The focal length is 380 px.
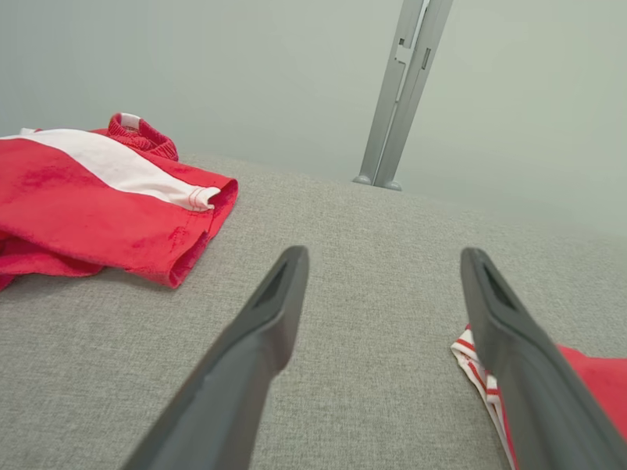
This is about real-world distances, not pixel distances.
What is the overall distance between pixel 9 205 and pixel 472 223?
1.319 ft

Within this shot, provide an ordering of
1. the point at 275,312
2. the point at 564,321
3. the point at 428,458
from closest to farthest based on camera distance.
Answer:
the point at 275,312
the point at 428,458
the point at 564,321

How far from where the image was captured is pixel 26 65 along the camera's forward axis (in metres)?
0.69

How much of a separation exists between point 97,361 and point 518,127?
2.479ft

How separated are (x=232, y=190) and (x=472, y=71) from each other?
1.711 ft

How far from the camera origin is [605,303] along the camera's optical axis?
32.6 cm

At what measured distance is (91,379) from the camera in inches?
8.34

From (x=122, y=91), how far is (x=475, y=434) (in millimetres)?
751

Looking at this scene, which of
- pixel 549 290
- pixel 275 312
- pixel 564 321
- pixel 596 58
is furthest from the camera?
pixel 596 58

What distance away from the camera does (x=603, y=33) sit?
1.949ft

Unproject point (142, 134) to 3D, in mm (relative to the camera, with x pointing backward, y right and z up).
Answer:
(-417, -173, 103)

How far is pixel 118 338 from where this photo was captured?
0.23 m

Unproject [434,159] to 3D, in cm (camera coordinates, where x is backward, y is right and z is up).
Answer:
(-74.4, 24.4, 15.3)

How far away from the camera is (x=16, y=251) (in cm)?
25.4

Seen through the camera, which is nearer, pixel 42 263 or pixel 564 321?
pixel 42 263

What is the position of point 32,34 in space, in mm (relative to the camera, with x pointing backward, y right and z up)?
(-665, -452, 324)

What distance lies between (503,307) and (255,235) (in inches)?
10.39

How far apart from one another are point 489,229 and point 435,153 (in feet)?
1.19

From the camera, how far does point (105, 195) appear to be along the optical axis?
1.008 feet

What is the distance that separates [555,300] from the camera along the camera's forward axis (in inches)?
12.44

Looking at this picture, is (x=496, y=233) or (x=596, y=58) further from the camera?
(x=596, y=58)

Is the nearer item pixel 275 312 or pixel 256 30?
pixel 275 312

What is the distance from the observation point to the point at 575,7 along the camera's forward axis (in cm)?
57.7
